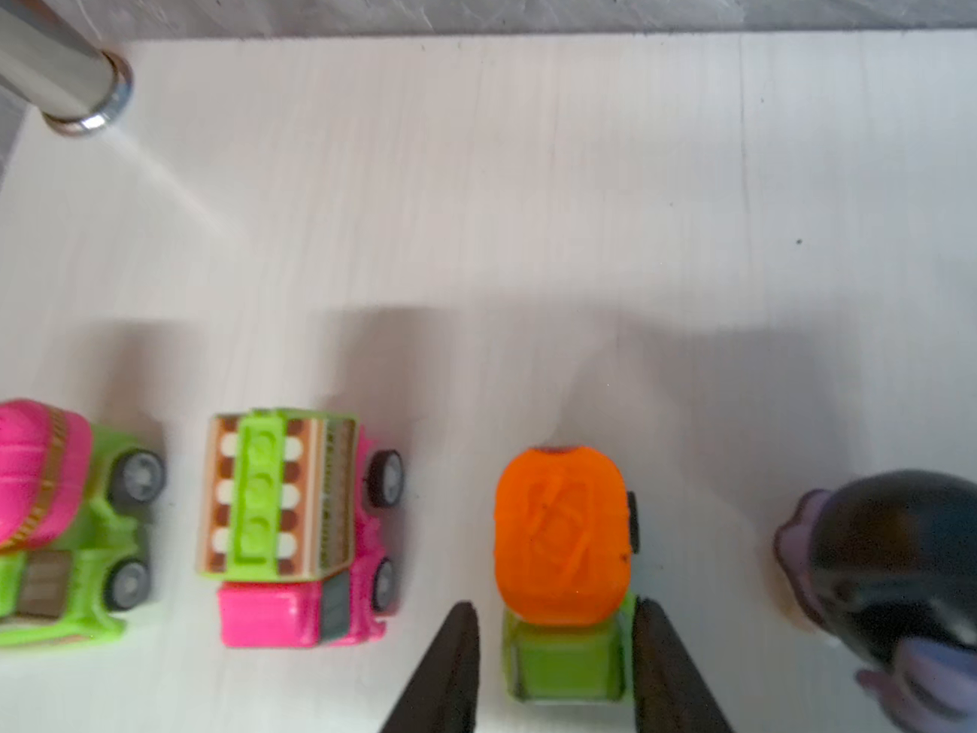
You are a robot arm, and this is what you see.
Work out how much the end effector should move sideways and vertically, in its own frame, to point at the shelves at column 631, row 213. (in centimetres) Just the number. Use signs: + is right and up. [2, 5]
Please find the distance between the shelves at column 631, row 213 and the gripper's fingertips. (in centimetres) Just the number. 10
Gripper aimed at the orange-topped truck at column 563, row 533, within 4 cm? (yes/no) Yes.
